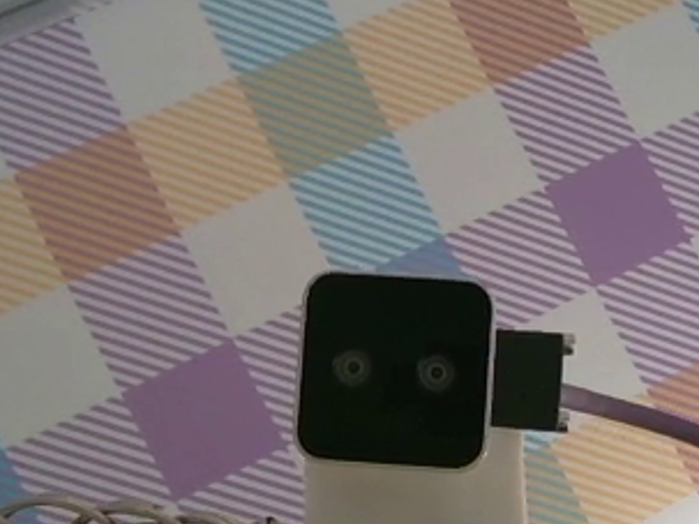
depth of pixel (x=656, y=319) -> 68.9 cm
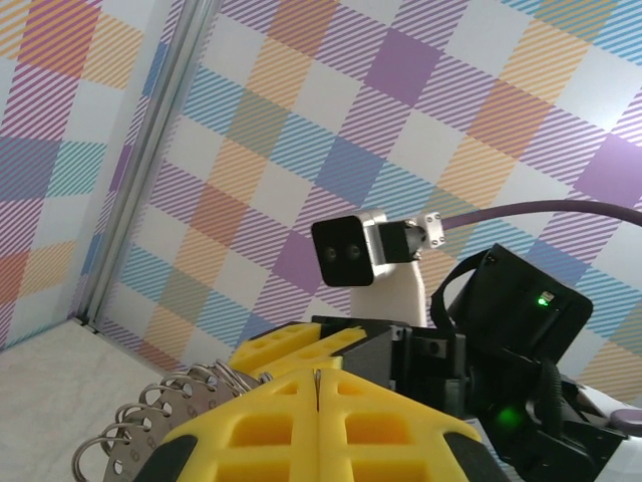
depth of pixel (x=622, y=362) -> 61.4 cm
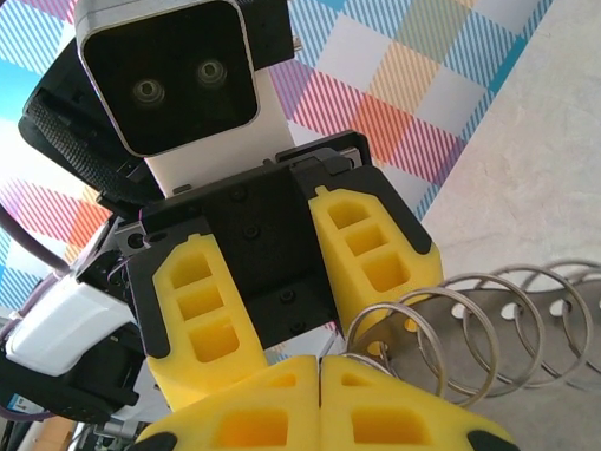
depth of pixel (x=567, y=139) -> 48.7 cm
